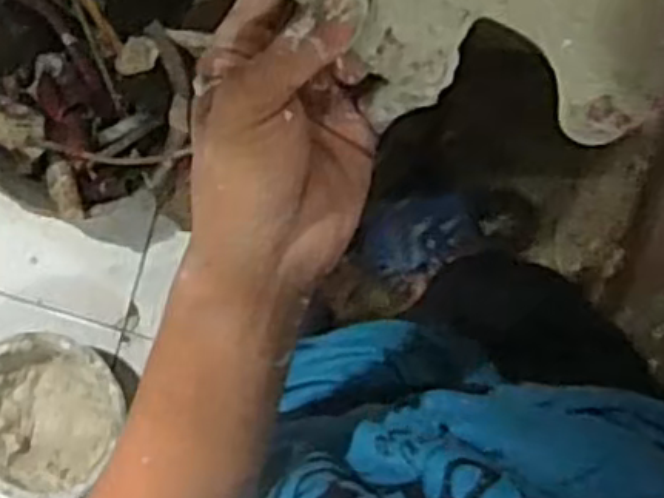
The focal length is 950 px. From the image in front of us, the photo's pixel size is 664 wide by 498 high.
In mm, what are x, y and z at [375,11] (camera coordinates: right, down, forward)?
(15, -94, 389)

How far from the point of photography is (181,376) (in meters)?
0.411

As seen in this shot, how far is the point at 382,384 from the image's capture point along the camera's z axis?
1.853ft

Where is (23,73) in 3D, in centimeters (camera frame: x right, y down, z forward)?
(-45.7, -26.1, 134.7)

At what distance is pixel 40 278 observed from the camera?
149.6 cm

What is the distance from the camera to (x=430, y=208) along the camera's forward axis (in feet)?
4.699

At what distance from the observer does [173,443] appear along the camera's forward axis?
0.418 meters

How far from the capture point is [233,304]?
39.8 cm

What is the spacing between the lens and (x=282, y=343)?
1.375 feet

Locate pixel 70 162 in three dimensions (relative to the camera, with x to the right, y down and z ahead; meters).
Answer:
(-0.351, -0.115, 1.223)

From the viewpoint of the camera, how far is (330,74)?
42.9 cm

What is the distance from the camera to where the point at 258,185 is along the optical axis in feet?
1.243
